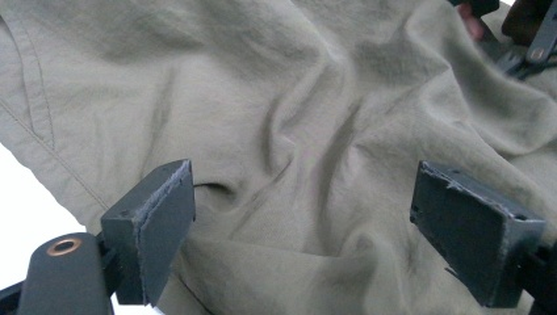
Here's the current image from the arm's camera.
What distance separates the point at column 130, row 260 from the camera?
2.6 inches
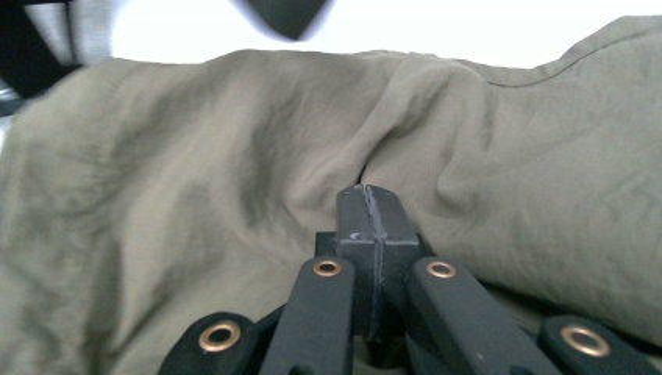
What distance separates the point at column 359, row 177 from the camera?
5.8 inches
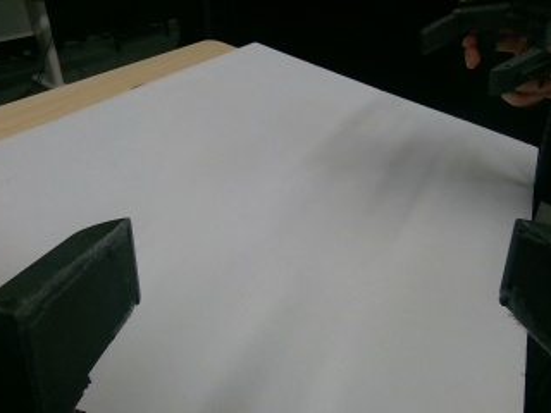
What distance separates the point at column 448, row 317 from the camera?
11.9 inches
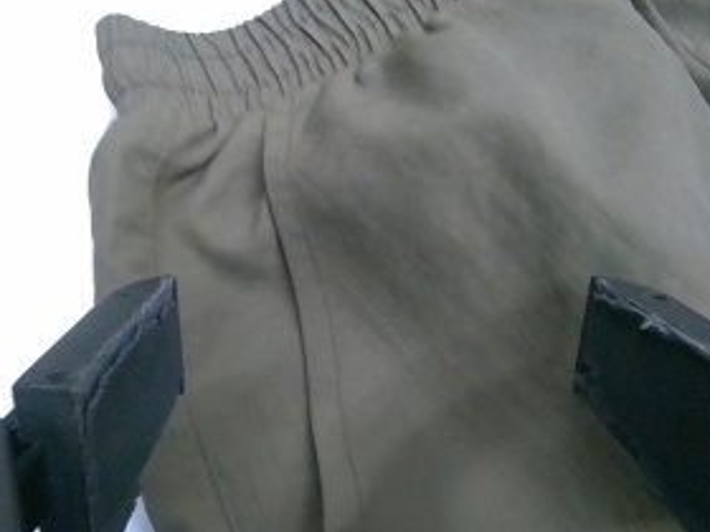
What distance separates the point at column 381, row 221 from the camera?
5.1 inches
